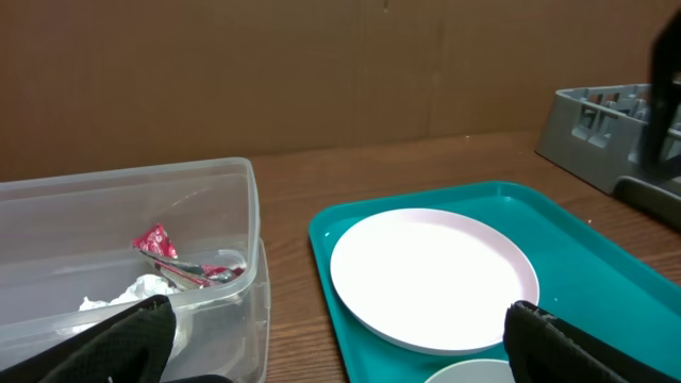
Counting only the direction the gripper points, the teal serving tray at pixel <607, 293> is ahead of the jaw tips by 6.8 inches.
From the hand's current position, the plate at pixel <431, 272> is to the right.
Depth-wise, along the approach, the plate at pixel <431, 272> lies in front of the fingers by 7.8 inches.
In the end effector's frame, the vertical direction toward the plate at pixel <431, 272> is down.
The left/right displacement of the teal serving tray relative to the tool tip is 9.7 inches right.
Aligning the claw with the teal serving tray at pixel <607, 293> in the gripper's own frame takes 9.7 inches right and 5.9 inches down.
